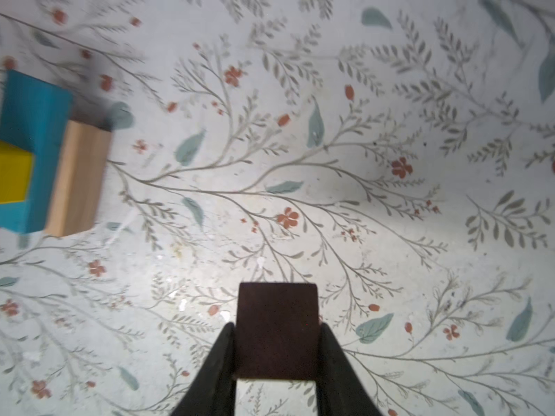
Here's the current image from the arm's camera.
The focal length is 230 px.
Work out how far the tower located at [32, 144] is from the camera's viewpoint. (in inches) Just the number. Answer: 5.5
Work out how far the surface at [326, 150] is from the camera's viewpoint. (in inches) Just the number. Answer: 6.8
Work out how far the surface at [352, 198] is from the camera's viewpoint. (in inches) Just the number. Answer: 6.9
Work out how far the surface at [336, 364] is from the camera's viewpoint. (in inches) Just the number. Answer: 2.9
Work out how far the surface at [99, 19] is from the camera's viewpoint. (in inches) Just the number. Answer: 6.7
